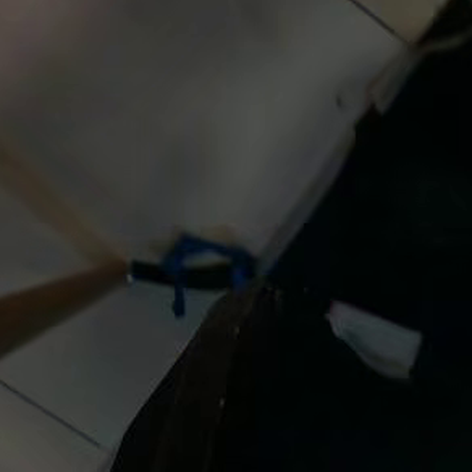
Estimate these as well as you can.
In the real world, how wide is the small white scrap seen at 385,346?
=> About 4.0 cm
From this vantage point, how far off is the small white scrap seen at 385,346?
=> About 56.1 cm
